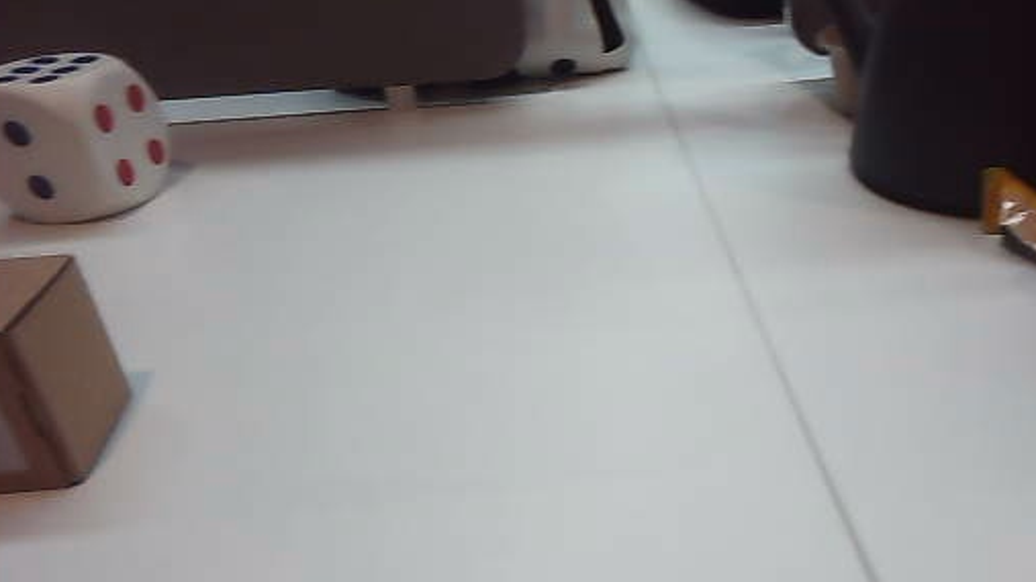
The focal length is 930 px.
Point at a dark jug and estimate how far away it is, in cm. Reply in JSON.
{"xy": [981, 62], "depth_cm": 48.4}
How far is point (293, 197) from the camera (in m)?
0.588
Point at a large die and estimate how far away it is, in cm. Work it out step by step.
Position in the image: (72, 127)
Opposite edges: (70, 53), (76, 218)
Size in pixels = sqrt((76 - 70)**2 + (218 - 53)**2) = 165 px
Physical size ~ 10.3 cm
Depth = focal length * physical size / size in pixels = 930 * 10.3 / 165 = 58.1 cm
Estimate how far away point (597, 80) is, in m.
0.771
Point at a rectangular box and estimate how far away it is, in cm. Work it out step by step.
Position in the image: (50, 382)
Opposite edges: (53, 256), (53, 487)
Size in pixels = 487 - 256 = 231 px
Physical size ~ 9.0 cm
Depth = focal length * physical size / size in pixels = 930 * 9.0 / 231 = 36.2 cm
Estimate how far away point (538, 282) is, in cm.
47.9
